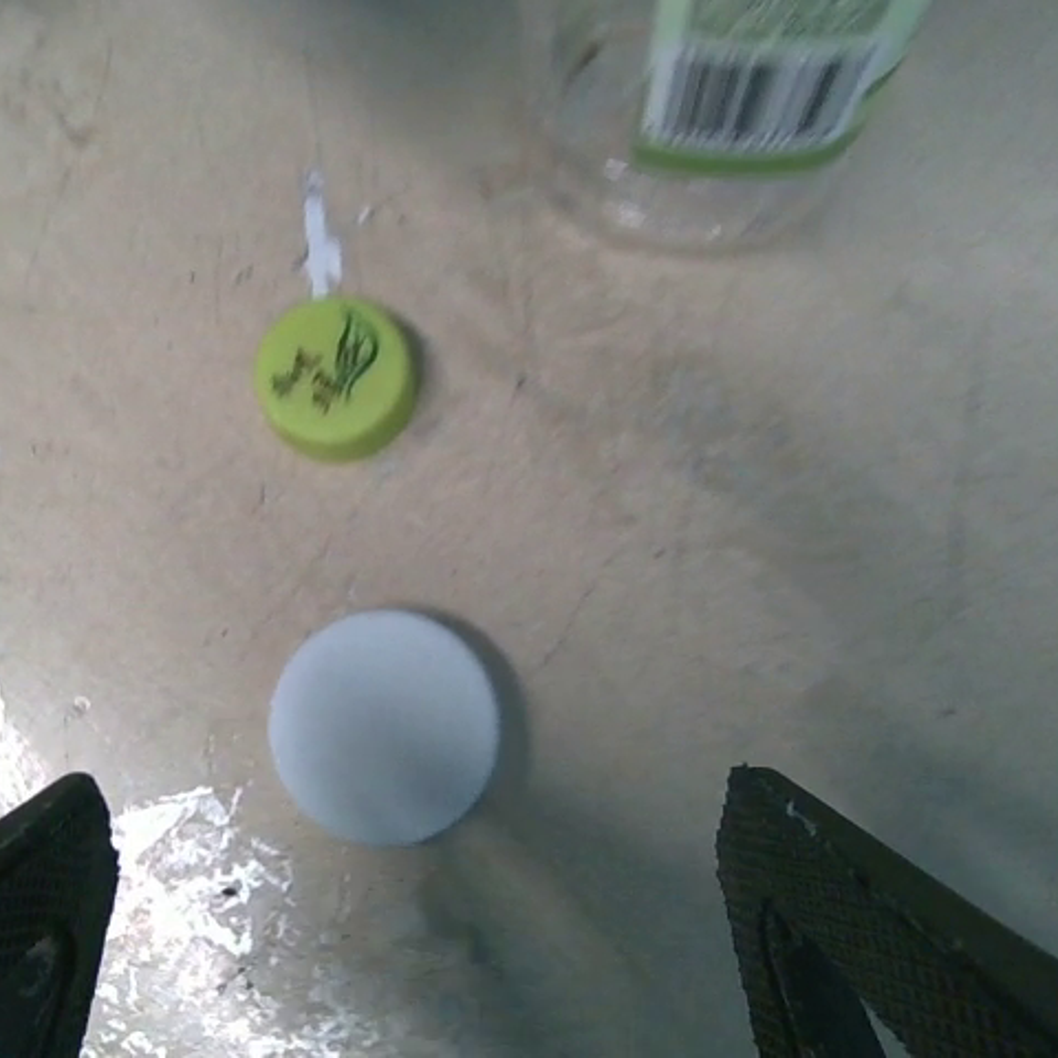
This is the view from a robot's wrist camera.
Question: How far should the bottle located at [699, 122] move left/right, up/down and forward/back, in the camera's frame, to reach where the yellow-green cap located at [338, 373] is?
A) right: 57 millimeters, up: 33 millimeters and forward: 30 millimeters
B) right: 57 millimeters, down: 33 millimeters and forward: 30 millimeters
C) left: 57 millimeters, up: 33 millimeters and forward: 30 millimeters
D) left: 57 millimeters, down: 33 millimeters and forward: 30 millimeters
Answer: D) left: 57 millimeters, down: 33 millimeters and forward: 30 millimeters

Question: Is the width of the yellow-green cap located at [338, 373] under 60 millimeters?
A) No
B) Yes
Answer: B) Yes

